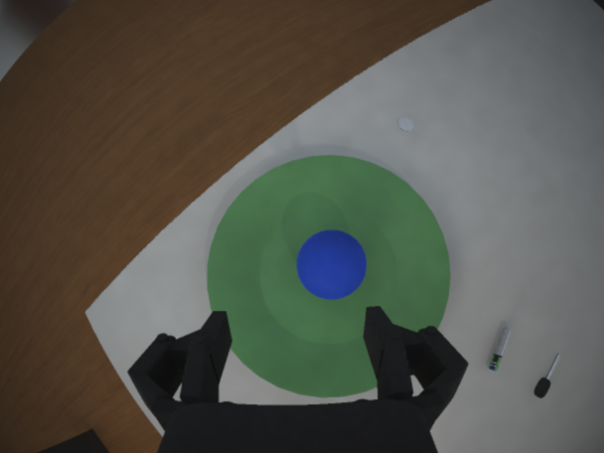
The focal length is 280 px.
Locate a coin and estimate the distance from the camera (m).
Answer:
(405, 124), 0.280 m

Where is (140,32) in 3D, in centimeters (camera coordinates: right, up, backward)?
(-108.9, 132.6, -135.2)

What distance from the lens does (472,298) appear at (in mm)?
235

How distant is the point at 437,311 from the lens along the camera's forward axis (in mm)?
220

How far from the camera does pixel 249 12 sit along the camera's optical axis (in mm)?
1257

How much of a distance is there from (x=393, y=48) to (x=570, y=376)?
1384 millimetres

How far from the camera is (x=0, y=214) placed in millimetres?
1164

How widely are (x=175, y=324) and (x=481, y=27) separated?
2.025 feet

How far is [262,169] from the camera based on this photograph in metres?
0.28

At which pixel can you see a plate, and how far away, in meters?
(272, 291), 0.251 meters

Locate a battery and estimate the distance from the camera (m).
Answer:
(500, 349), 0.211 m

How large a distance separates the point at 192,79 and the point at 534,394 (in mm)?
1542

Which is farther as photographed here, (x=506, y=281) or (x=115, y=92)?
(x=115, y=92)

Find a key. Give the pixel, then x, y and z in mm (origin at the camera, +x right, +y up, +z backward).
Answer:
[545,381], at (280, -176, -197)

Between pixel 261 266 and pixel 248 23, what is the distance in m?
1.52

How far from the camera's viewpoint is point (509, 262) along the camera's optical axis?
0.24 m

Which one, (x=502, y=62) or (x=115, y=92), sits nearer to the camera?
(x=502, y=62)

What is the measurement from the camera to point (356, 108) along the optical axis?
292 mm

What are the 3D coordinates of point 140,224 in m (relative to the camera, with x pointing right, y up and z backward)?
(-0.656, 0.011, -1.006)

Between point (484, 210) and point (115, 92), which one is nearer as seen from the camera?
point (484, 210)

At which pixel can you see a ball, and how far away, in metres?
(331, 264), 0.196 metres

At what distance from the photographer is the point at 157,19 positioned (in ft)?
4.48
